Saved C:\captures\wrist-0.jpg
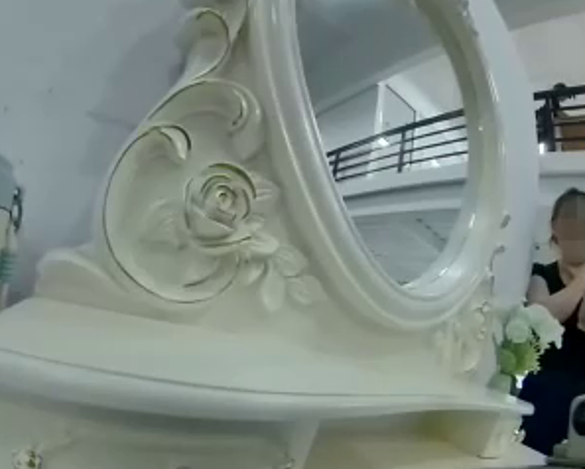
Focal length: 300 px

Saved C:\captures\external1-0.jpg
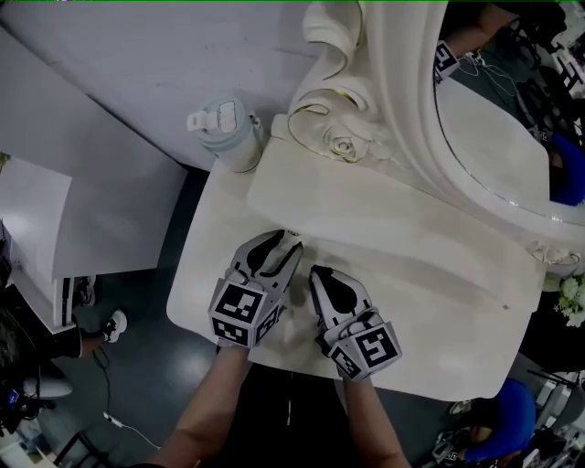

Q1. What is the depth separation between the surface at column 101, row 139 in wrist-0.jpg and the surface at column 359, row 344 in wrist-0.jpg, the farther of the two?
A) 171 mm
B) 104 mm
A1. B

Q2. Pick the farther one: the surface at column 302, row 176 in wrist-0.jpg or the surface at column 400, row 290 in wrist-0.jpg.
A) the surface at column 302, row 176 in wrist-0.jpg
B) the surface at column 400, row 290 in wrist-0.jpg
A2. B

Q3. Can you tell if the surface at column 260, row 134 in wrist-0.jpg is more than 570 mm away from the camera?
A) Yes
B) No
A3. B

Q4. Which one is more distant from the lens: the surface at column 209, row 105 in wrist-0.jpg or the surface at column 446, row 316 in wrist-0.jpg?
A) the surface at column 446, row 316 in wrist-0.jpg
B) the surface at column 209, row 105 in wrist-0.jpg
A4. A

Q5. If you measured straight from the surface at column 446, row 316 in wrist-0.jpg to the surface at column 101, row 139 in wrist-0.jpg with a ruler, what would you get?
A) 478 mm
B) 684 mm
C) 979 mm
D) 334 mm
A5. A

